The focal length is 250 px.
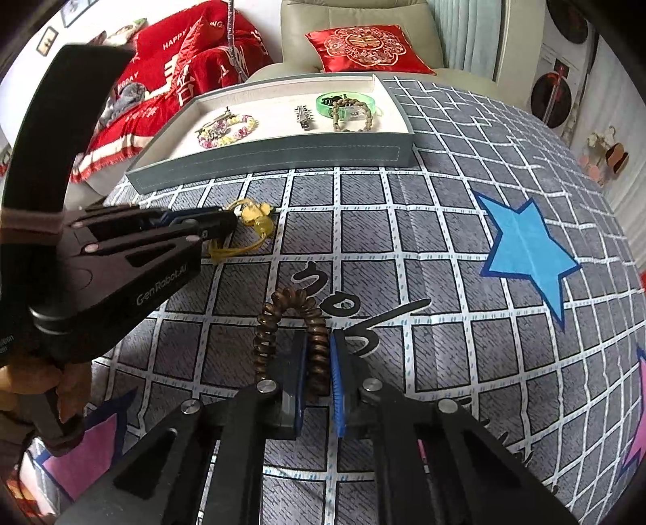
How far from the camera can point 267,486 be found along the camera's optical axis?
0.09 metres

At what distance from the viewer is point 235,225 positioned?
0.572 ft

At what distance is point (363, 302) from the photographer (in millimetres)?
139

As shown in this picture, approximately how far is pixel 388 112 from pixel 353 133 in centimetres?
11.2

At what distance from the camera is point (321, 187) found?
18.8 cm

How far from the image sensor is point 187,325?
5.54 inches

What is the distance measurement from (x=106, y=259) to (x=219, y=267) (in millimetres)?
89

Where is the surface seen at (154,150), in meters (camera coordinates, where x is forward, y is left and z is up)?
(0.233, 0.202, 0.157)

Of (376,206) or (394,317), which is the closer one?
(394,317)

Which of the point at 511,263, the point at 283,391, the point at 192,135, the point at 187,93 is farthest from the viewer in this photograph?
the point at 187,93

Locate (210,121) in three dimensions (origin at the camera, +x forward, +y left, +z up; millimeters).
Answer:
(289, 155, 227)

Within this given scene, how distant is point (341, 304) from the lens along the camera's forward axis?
0.14 meters

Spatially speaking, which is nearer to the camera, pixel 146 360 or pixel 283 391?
pixel 283 391

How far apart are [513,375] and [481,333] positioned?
3.7 centimetres

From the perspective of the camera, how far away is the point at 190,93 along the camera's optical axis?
62.3 centimetres

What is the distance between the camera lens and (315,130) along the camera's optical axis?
233 mm

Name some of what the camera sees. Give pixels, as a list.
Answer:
- brown coil tie [289,323]

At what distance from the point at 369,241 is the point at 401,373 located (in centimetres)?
8.6
